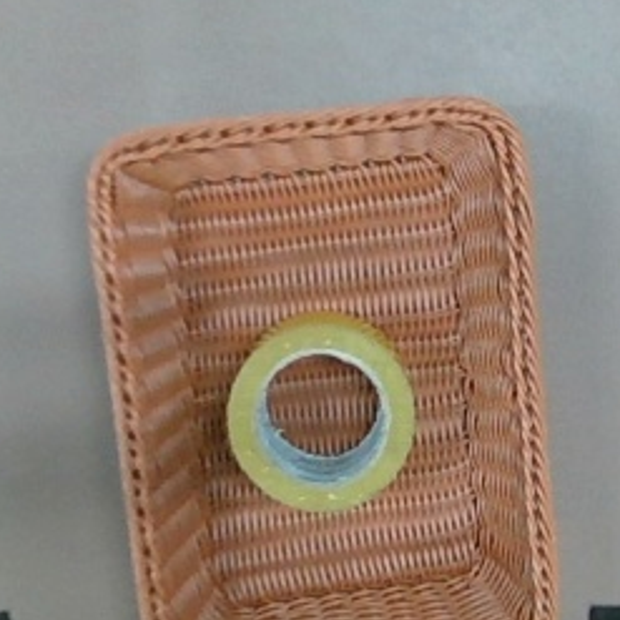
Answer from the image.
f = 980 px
the tape aperture needed (centimetres):
11.0
